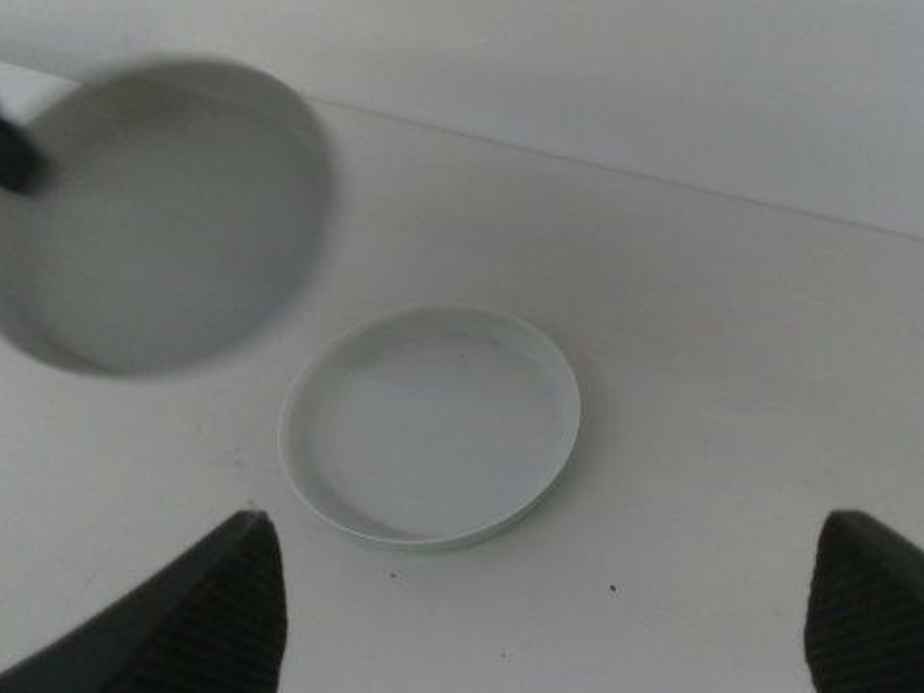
Q: my fingertips and the held bowl at pixel (145,214), less than 20 cm apart? (yes/no)
A: no
Q: Find: distance between gripper tips and the white bowl at pixel (434,424). In centimeters, please. Leave out the unit.
A: 44
